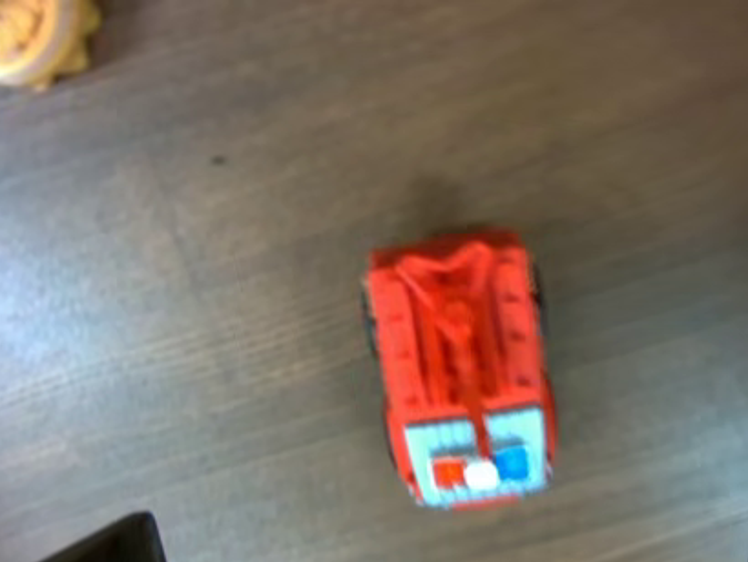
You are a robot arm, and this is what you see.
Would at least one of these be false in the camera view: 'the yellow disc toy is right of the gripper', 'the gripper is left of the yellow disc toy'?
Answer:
Yes
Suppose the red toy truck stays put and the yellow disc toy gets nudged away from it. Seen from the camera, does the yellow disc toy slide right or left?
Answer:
Left
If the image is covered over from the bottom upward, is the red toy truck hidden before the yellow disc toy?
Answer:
Yes
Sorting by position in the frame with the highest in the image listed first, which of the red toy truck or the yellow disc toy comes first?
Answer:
The yellow disc toy
